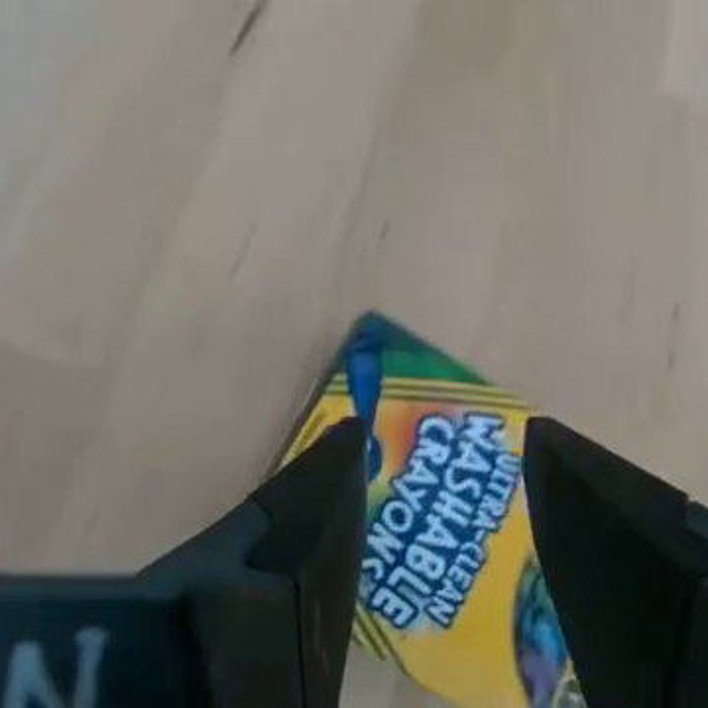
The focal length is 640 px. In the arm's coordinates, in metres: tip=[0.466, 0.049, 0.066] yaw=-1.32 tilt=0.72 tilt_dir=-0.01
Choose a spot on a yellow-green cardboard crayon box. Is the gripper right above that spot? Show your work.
Yellow-green cardboard crayon box: pixel (439, 516)
Going straight down, the gripper lands at: (389, 490)
Gap right in the image ~ 0.012 m
Gap up in the image ~ -0.005 m
Image right, in the arm's axes = (cos(yaw), sin(yaw)) = (cos(-1.32), sin(-1.32)) = (0.248, -0.969)
Image up, in the arm's axes = (-sin(yaw), cos(yaw)) = (0.969, 0.248)
Move = gap right * image right + gap up * image up = 0.012 * (0.248, -0.969) + (-0.005) * (0.969, 0.248) = (-0.002, -0.013) m
Target = tip + move = (0.466, 0.049) + (-0.002, -0.013) = (0.464, 0.036) m
Distance to move = sqrt((-0.002)**2 + (-0.013)**2) = 0.013 m
Lined up (within 0.02 m)? 0.013 < 0.02, so yes
